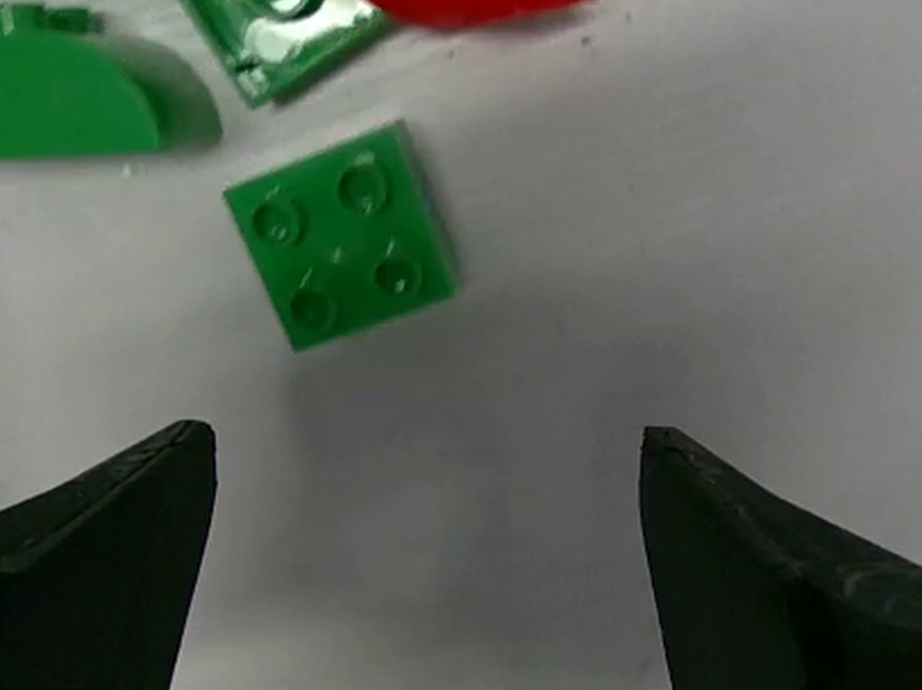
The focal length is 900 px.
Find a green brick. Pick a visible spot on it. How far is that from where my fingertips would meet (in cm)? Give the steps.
Where the fingertips would meet: pixel (423, 444), depth ≈ 14.9 cm
Green brick: pixel (339, 228), depth ≈ 15.4 cm
Ahead = object depth - fingertip depth = 15.4 - 14.9 = 0.5 cm
Right of the fingertips ≈ -1.5 cm
Down from the fingertips ≈ -3.7 cm
Total distance = √(ahead² + right² + down²) = √(0.5² + (-1.5)² + (-3.7)²) = 4.0 cm
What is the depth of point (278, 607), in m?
0.20
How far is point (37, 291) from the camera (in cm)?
18.1
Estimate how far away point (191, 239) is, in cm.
17.6
